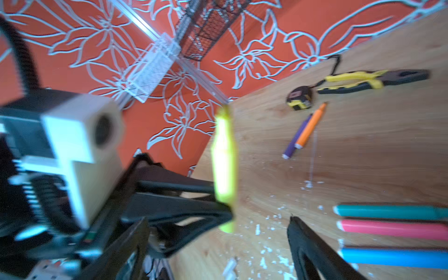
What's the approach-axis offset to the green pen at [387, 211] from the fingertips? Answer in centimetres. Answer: 7.3 centimetres.
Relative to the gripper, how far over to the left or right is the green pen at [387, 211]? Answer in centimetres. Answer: Right 21.8 centimetres.
